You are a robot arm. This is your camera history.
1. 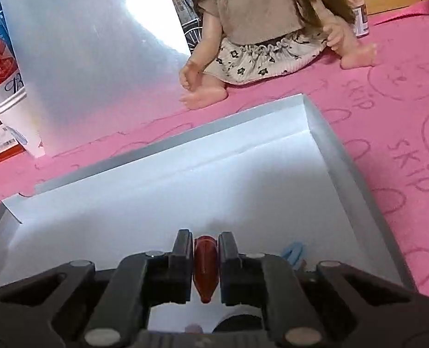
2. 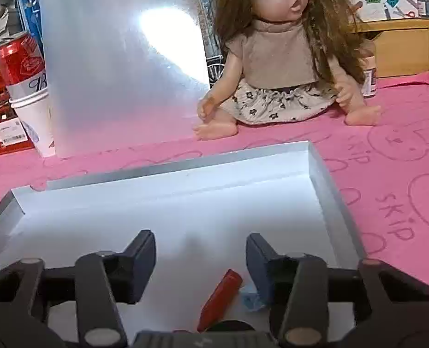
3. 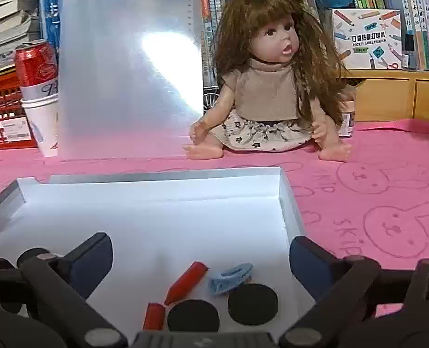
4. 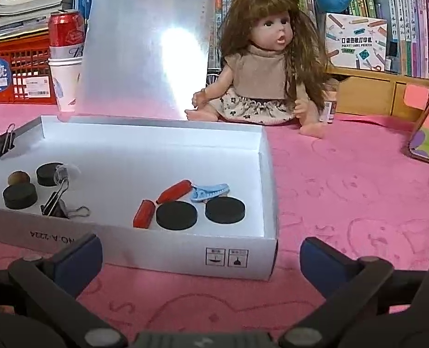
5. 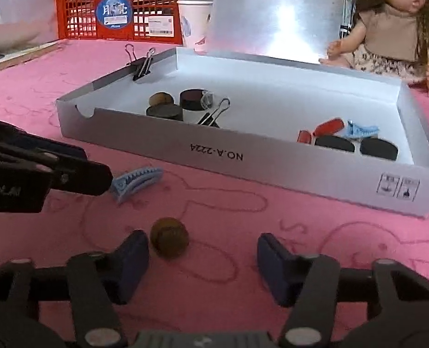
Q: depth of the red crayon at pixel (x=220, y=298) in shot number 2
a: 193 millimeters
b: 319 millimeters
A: a
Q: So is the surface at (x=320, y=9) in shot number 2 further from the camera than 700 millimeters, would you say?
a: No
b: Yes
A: a
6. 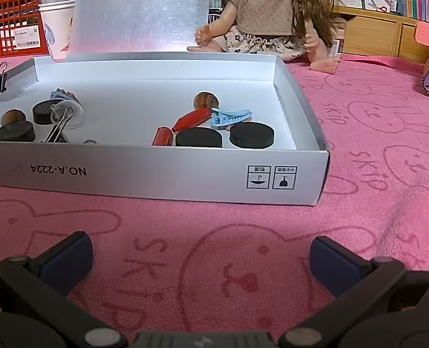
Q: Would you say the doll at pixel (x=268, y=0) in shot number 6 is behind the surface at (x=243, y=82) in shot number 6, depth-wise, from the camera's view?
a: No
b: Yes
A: b
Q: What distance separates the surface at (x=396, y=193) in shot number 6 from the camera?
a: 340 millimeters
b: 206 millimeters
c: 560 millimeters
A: b
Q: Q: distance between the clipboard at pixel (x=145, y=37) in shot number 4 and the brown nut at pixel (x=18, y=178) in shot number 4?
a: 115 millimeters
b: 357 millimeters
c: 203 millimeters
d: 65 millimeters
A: b
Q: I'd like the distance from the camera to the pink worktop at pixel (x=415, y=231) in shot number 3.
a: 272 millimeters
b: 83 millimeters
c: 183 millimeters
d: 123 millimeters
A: a
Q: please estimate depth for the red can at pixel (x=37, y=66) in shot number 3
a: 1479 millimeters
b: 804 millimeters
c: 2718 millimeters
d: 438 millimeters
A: d
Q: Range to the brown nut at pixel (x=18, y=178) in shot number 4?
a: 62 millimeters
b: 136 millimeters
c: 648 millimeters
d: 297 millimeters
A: d
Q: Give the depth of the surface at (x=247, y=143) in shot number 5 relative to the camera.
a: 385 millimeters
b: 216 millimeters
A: b
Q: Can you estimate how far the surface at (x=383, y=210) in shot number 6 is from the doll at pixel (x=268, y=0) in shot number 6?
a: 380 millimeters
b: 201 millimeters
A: a
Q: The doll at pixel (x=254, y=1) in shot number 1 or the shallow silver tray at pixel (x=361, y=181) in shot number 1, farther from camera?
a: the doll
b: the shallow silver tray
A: a
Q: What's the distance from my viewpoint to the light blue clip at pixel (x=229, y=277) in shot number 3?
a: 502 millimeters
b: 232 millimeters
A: b
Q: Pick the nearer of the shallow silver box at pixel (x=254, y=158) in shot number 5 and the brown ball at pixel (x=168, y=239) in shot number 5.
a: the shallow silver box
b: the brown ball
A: b
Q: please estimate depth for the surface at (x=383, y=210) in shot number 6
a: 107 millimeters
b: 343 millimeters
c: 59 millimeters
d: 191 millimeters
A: d
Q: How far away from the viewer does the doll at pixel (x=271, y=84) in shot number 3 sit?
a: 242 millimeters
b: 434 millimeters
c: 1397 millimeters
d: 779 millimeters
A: b
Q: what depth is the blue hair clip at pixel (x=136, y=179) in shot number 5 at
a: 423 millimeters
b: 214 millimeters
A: b
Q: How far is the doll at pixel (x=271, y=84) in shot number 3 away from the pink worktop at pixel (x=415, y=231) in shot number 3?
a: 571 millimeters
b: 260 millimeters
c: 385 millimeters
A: b
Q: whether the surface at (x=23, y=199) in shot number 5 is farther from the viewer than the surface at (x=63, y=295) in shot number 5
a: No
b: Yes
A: b
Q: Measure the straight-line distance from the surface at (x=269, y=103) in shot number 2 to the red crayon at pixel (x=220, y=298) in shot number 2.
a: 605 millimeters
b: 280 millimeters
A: b
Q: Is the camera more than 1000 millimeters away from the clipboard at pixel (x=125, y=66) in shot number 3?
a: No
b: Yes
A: a
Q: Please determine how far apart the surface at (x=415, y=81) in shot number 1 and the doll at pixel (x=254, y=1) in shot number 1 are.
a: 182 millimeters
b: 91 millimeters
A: a
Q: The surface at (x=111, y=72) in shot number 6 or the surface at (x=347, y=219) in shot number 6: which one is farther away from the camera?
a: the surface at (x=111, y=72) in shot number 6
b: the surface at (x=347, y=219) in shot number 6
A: a
